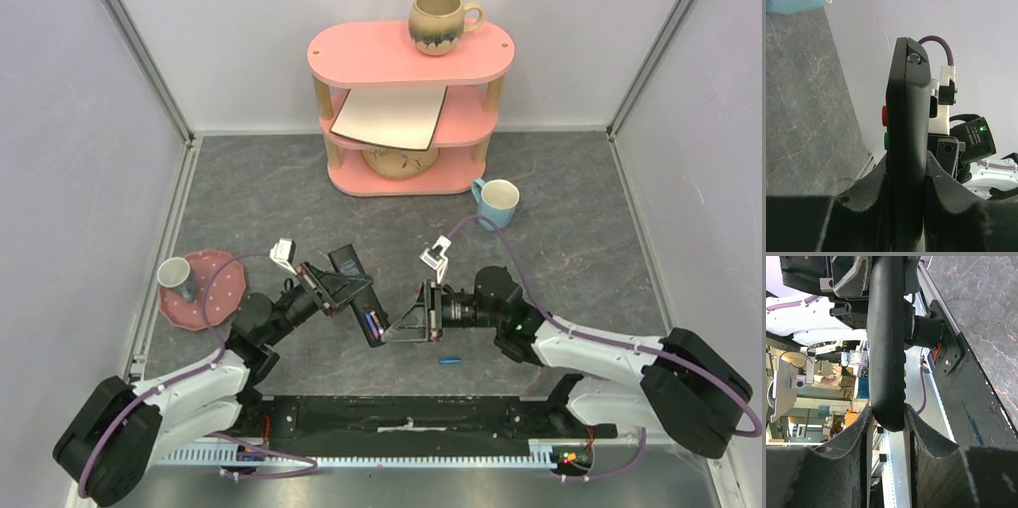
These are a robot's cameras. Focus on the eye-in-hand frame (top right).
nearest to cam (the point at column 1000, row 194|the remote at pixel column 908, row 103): The remote at pixel column 908, row 103.
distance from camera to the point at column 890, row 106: 0.080m.
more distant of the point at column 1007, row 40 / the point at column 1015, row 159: The point at column 1007, row 40.
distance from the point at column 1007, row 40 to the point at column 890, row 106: 0.790m.
